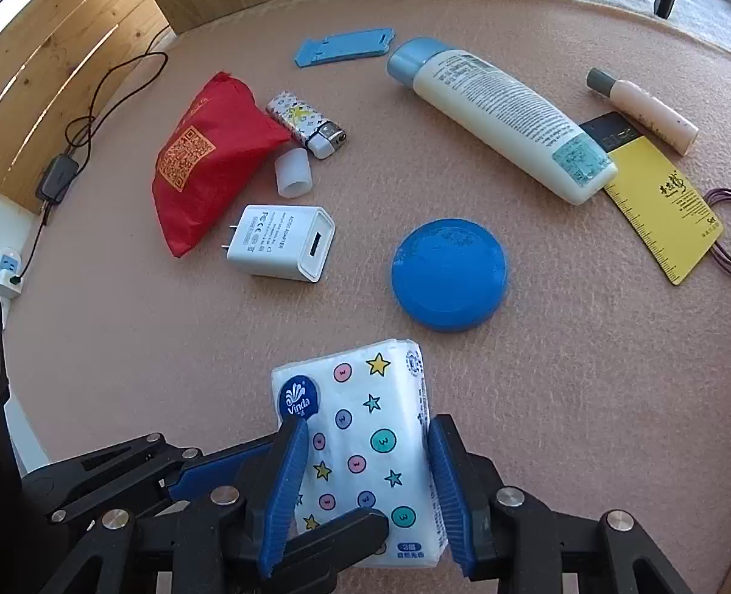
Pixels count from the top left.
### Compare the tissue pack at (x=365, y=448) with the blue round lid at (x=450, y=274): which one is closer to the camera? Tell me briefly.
Looks like the tissue pack.

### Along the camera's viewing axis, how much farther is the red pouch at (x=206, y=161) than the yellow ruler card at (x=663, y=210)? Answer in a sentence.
The gap is 57 millimetres.

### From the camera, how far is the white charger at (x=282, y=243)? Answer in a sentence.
That's 175 millimetres.

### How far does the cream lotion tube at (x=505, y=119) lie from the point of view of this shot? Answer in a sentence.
It's roughly 155 millimetres from the lens.

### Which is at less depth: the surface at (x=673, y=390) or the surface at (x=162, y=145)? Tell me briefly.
Going with the surface at (x=673, y=390).

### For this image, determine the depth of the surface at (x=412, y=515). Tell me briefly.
About 101 millimetres from the camera.

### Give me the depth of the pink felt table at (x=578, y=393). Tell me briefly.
Looks like 130 millimetres.

